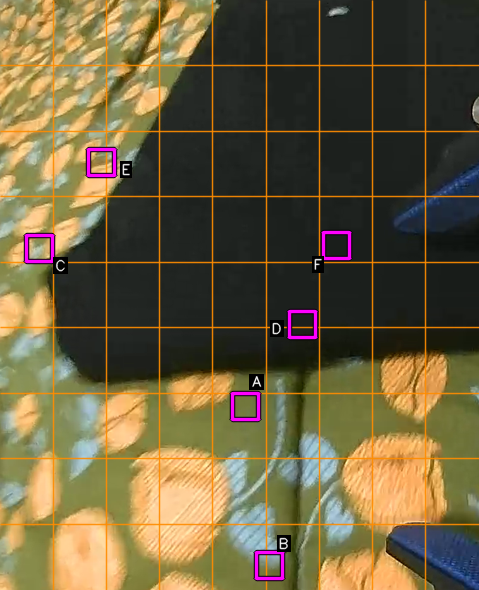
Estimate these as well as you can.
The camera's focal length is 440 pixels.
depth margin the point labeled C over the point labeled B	18.1 cm
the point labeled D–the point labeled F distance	3.2 cm
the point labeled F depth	15.9 cm
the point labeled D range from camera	15.9 cm
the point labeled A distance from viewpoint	16.9 cm
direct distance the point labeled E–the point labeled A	25.2 cm
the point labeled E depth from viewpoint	33.3 cm
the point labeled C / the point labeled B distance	28.0 cm
